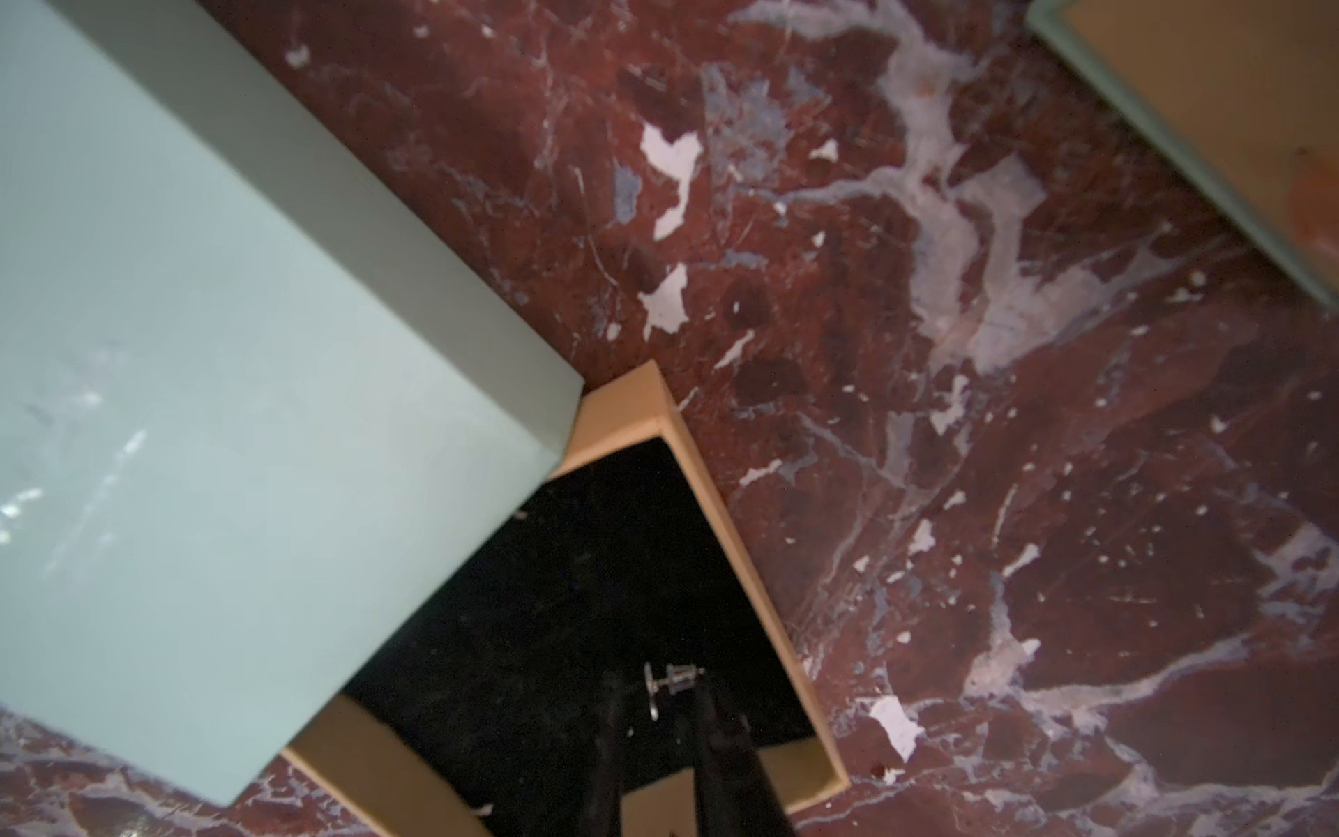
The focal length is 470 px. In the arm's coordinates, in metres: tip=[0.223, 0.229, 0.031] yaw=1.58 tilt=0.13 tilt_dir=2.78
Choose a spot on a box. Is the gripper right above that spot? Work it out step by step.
Box: pixel (346, 751)
Where the gripper would land: (657, 672)
Offset right in the picture ≈ -0.062 m
Offset up in the picture ≈ -0.009 m
Picture right, in the arm's axes = (cos(yaw), sin(yaw)) = (cos(1.58), sin(1.58)) = (-0.009, 1.000)
Picture up, in the arm's axes = (-sin(yaw), cos(yaw)) = (-1.000, -0.009)
Move = offset right · picture right + offset up · picture up = -0.062 · (-0.009, 1.000) + (-0.009) · (-1.000, -0.009) = (0.010, -0.062) m
Target = tip + move = (0.223, 0.229) + (0.010, -0.062) = (0.233, 0.167) m
Length of the move = √(0.010² + (-0.062)²) = 0.063 m
Lined up (within 0.02 m)? 0.063 ≥ 0.02, so no
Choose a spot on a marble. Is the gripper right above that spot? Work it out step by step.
Marble: pixel (1001, 376)
Where the gripper would land: (657, 672)
Offset right in the picture ≈ 0.074 m
Offset up in the picture ≈ 0.053 m
Picture right, in the arm's axes = (cos(yaw), sin(yaw)) = (cos(1.58), sin(1.58)) = (-0.009, 1.000)
Picture up, in the arm's axes = (-sin(yaw), cos(yaw)) = (-1.000, -0.009)
Move = offset right · picture right + offset up · picture up = 0.074 · (-0.009, 1.000) + 0.053 · (-1.000, -0.009) = (-0.054, 0.074) m
Target = tip + move = (0.223, 0.229) + (-0.054, 0.074) = (0.169, 0.303) m
Length of the move = √((-0.054)² + 0.074²) = 0.092 m
Lined up (within 0.02 m)? 0.092 ≥ 0.02, so no
